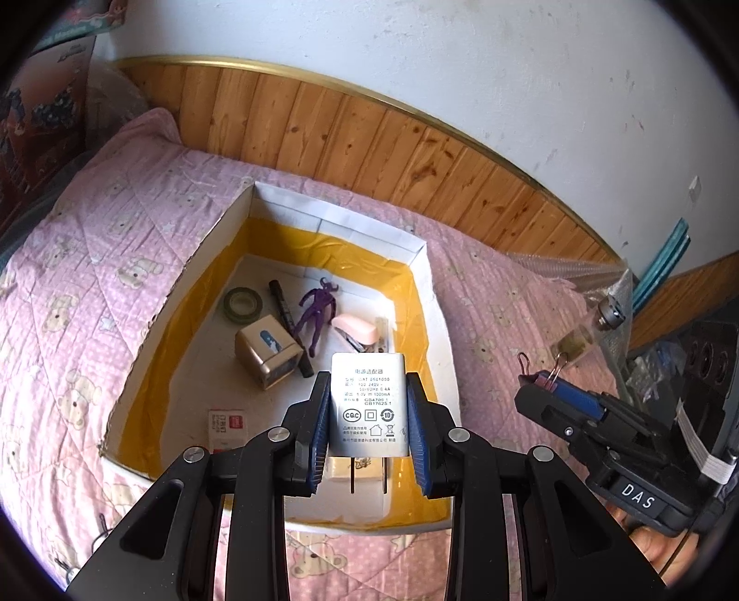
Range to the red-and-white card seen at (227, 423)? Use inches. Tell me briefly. The red-and-white card seen at (227, 423) sits 8.7in from the camera.
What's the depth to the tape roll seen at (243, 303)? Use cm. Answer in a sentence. From the lens, the tape roll seen at (243, 303) is about 31.5cm away.
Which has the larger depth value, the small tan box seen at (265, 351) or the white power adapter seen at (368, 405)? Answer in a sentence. Ranking the small tan box seen at (265, 351) and the white power adapter seen at (368, 405) by depth, the farther comes out as the small tan box.
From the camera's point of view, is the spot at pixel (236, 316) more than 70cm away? no
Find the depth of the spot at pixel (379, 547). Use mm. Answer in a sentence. The z-distance from the camera to the spot at pixel (379, 547) is 202mm.
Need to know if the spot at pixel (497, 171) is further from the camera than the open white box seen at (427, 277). yes
